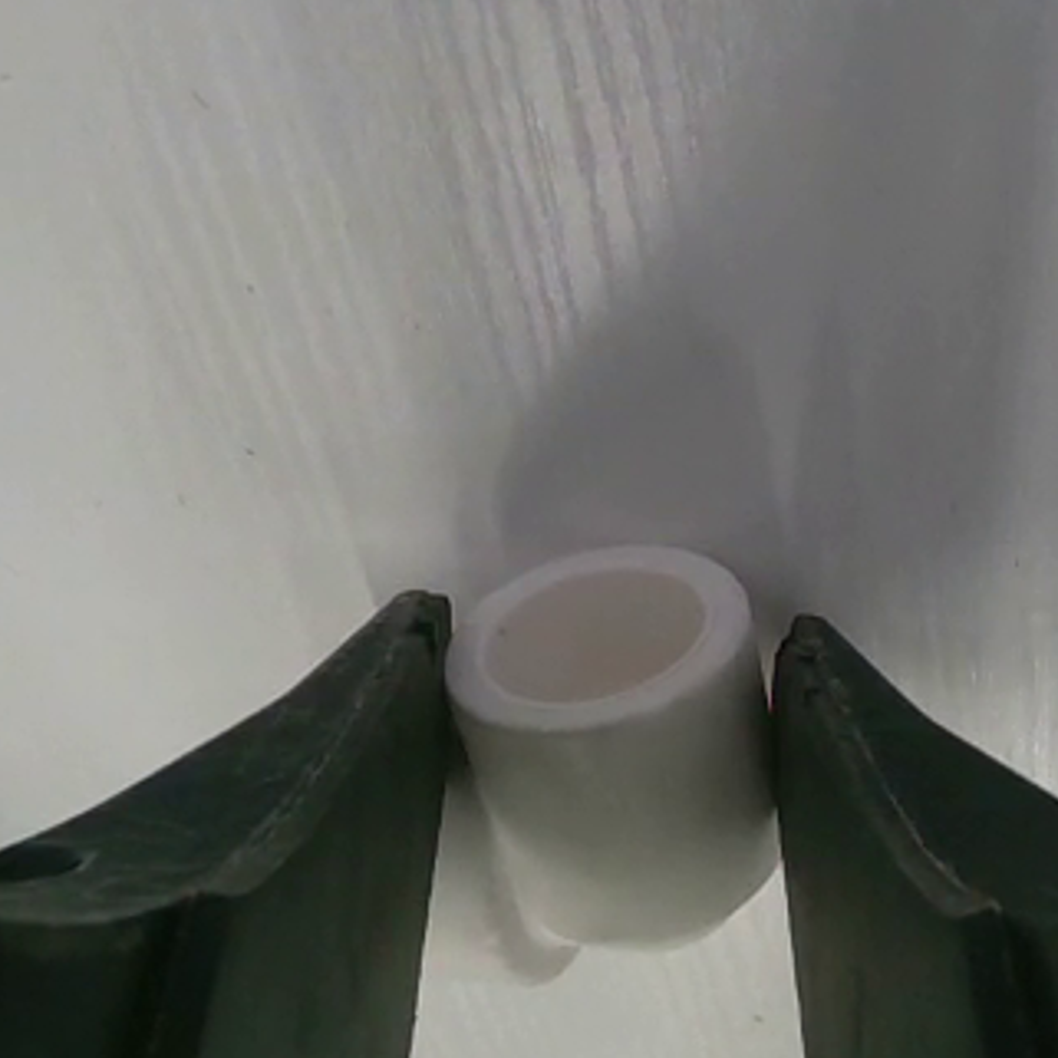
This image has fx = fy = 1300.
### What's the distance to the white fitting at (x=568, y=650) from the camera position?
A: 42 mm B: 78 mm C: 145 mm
C: 145 mm

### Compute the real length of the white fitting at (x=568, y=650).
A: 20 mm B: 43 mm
B: 43 mm

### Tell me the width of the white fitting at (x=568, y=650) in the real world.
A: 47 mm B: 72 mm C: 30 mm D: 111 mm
C: 30 mm

